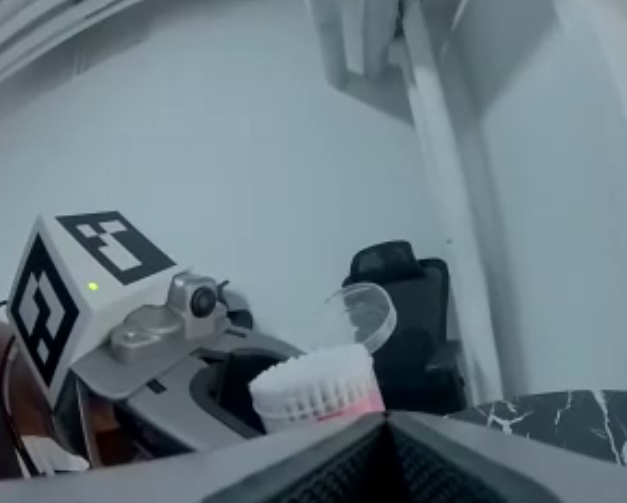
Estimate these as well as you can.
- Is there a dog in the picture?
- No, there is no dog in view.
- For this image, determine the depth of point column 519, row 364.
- 3.8 ft.
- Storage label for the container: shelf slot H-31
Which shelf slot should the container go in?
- It should go in shelf slot H-31.
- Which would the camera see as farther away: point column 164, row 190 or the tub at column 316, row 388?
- Point column 164, row 190.
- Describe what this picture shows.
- A wrist or gripper camera looks over dark gripper jaws at an open clear container full of white-tipped sticks, with a cube bearing black-and-white markers on the left and a black office chair against a pale wall behind.
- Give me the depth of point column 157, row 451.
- 0.4 ft.
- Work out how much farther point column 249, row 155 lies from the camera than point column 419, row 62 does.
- 2.0 ft.
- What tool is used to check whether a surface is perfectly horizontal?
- A spirit level
